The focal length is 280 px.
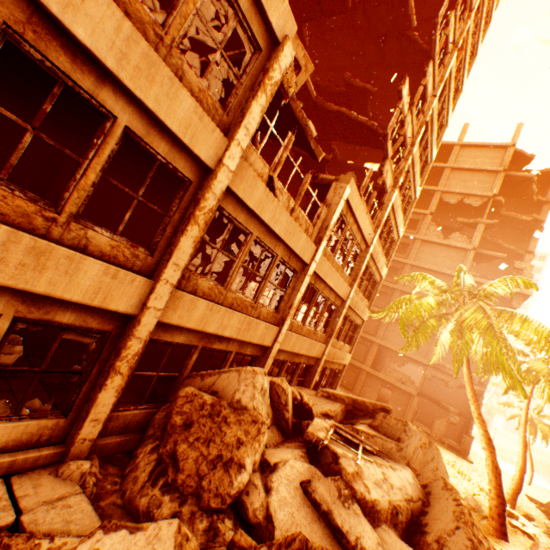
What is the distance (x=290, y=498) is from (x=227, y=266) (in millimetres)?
13749

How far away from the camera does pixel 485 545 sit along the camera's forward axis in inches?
212

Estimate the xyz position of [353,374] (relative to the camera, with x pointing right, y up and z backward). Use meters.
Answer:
(11.05, -13.95, -38.66)

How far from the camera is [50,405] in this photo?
537 centimetres

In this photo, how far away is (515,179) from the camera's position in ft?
95.2

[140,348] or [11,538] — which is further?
[140,348]

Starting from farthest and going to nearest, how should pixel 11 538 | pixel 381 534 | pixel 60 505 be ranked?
pixel 381 534 → pixel 60 505 → pixel 11 538

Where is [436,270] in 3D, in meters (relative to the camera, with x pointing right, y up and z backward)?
(16.78, 0.49, -28.64)

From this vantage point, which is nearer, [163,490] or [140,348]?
[163,490]

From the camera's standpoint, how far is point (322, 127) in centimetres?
1670

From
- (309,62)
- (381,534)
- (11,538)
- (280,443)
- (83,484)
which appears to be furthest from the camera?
(309,62)

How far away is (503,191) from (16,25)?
41.0 m

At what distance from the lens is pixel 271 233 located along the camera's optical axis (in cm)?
743

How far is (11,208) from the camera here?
329 centimetres

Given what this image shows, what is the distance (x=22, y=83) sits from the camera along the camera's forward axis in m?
6.08

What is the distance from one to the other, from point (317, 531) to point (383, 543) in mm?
1565

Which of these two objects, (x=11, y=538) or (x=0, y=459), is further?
(x=0, y=459)

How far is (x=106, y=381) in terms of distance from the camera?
4.70m

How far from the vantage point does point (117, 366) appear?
4.78 metres

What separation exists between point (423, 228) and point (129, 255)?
107ft

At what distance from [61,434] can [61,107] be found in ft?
22.8

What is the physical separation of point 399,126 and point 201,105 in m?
21.3

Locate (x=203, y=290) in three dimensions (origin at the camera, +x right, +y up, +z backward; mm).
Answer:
(-1588, -333, -6086)
